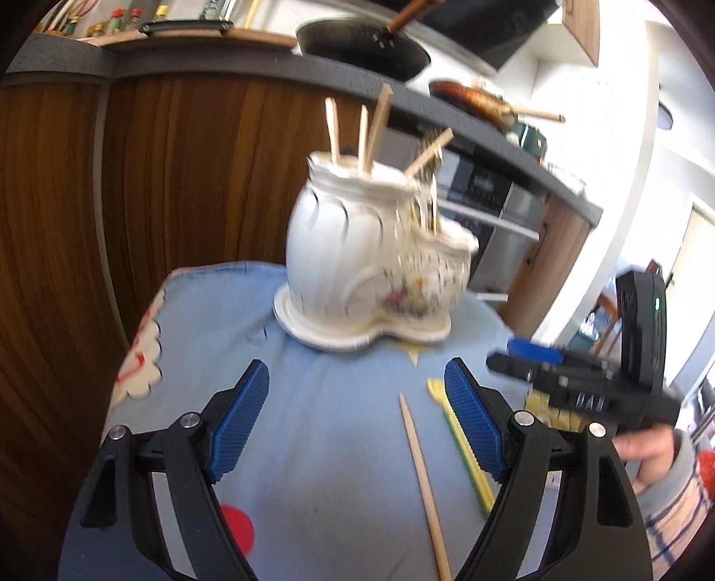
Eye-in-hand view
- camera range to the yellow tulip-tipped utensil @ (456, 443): 18.4 cm.
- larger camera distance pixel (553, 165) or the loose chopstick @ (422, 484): Pixel (553, 165).
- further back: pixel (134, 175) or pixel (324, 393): Pixel (134, 175).
